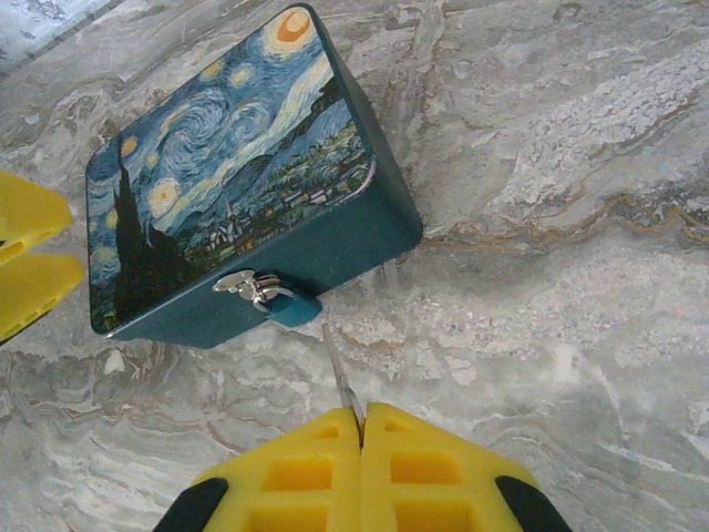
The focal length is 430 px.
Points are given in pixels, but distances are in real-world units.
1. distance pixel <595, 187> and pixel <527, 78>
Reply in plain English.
My estimate is 7.7 cm.
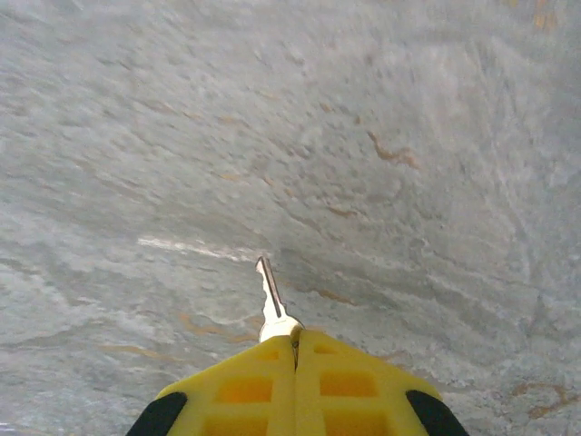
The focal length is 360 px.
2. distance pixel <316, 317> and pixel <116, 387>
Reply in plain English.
My estimate is 8.9 cm.
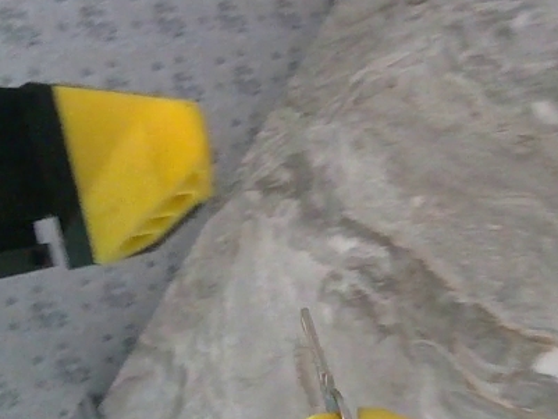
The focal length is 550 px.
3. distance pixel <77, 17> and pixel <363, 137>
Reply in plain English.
My estimate is 39.4 cm.
